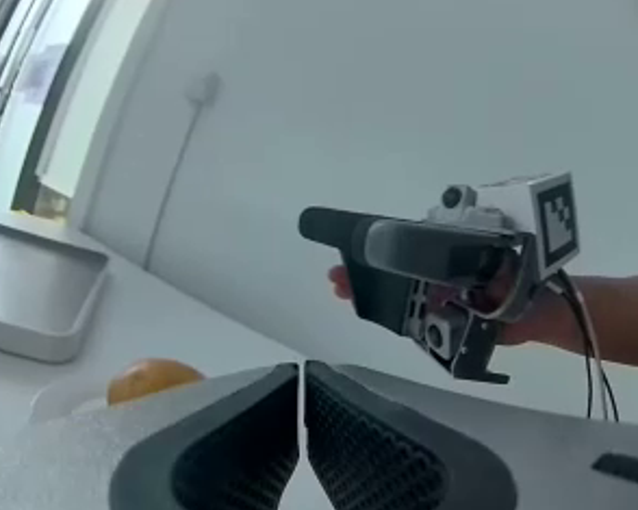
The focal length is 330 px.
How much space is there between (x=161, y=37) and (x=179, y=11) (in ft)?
0.36

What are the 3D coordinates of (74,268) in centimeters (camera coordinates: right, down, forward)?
(-44.8, 3.8, 51.5)

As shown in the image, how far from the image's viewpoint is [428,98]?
68.0cm

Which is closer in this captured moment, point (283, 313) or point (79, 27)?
point (283, 313)

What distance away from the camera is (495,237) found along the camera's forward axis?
0.642 ft

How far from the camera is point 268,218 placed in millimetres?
760

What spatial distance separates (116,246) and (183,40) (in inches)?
26.71

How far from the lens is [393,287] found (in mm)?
254

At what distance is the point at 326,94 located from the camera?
731 mm

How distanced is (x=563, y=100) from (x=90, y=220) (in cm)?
133.8

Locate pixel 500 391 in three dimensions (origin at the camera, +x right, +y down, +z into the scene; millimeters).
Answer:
(368, 285, 624)

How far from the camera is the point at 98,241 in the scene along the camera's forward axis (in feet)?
2.87

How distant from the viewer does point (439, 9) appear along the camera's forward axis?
26.26 inches

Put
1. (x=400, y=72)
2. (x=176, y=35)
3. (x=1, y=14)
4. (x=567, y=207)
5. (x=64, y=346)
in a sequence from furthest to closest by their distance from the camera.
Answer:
(x=1, y=14) > (x=176, y=35) > (x=400, y=72) > (x=64, y=346) > (x=567, y=207)

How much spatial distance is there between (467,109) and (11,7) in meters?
3.68

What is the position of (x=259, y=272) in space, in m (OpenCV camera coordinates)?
(-0.139, 0.043, 0.762)

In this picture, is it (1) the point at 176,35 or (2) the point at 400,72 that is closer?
(2) the point at 400,72

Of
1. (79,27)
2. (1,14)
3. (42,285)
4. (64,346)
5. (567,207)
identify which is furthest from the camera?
(1,14)

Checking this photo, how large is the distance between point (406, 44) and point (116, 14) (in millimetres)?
1749

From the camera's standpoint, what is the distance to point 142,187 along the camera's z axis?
2.770 feet

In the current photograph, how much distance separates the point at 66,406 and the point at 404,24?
0.95 m

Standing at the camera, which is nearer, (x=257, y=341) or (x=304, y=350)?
(x=257, y=341)

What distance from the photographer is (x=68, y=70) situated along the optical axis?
1.34 metres
